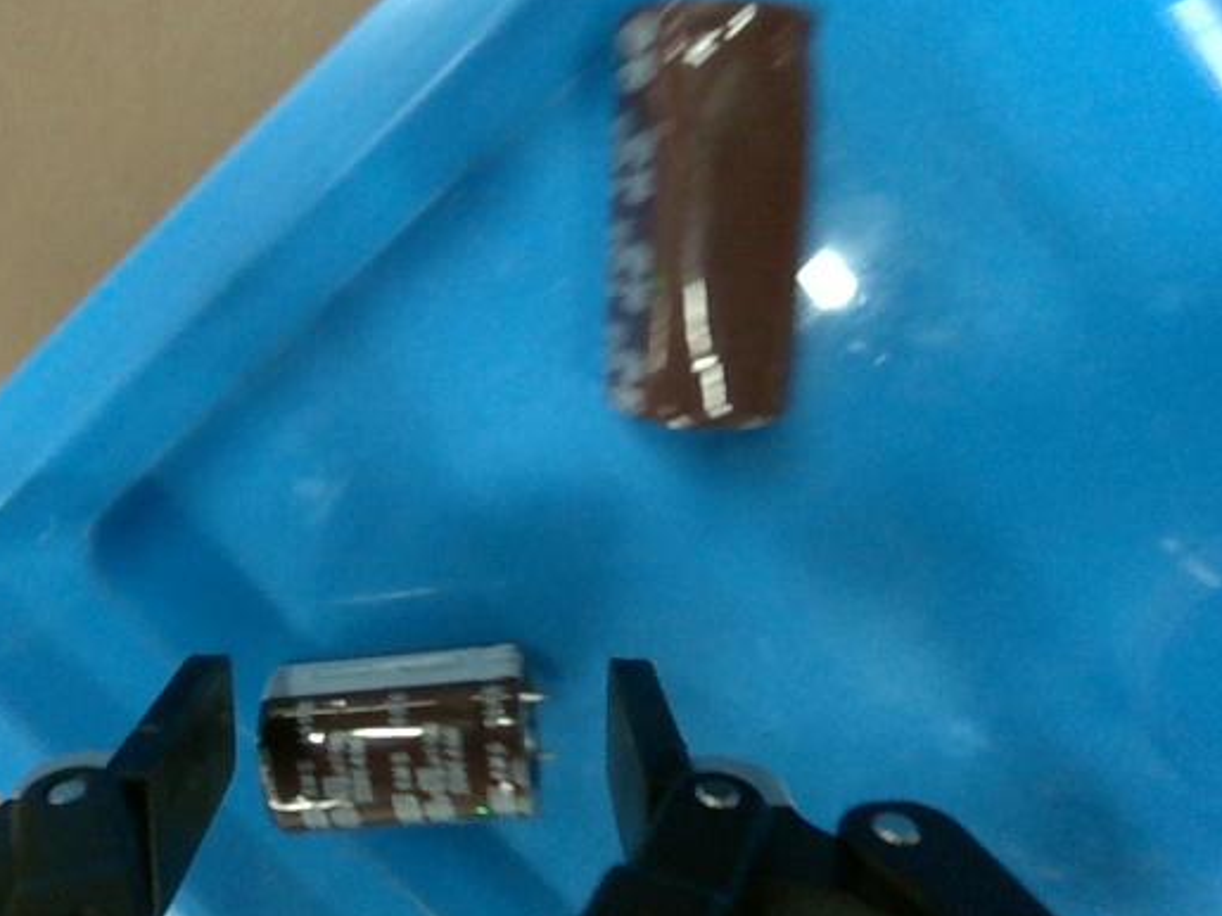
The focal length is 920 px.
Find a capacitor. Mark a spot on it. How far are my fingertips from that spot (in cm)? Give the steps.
Where the fingertips would meet: at (417, 730), depth ≈ 16.4 cm
Capacitor: at (406, 739), depth ≈ 15.2 cm
Forward = object depth − fingertip depth = 15.2 − 16.4 = -1.2 cm
Right of the fingertips ≈ -0.1 cm
Down from the fingertips ≈ -0.3 cm
Distance = √(forward² + right² + down²) = √((-1.2)² + (-0.1)² + (-0.3)²) = 1.2 cm
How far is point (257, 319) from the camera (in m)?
0.148
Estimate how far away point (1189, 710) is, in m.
0.167
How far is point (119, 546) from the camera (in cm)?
17.2
